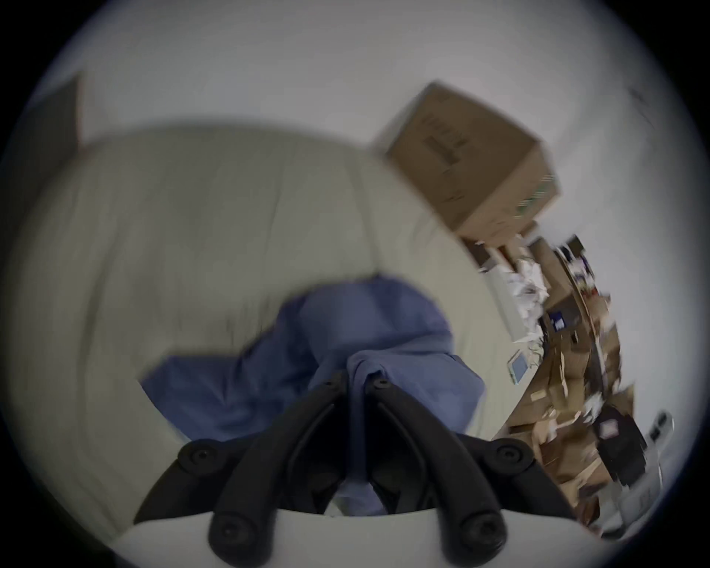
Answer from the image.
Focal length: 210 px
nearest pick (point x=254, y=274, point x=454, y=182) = point x=254, y=274
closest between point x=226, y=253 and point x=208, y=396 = point x=208, y=396
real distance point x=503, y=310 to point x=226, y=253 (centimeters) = 79.6
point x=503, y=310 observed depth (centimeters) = 60.8
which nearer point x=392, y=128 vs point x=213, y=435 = point x=213, y=435
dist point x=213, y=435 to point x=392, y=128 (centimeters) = 120.0
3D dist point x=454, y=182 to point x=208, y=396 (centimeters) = 89.3
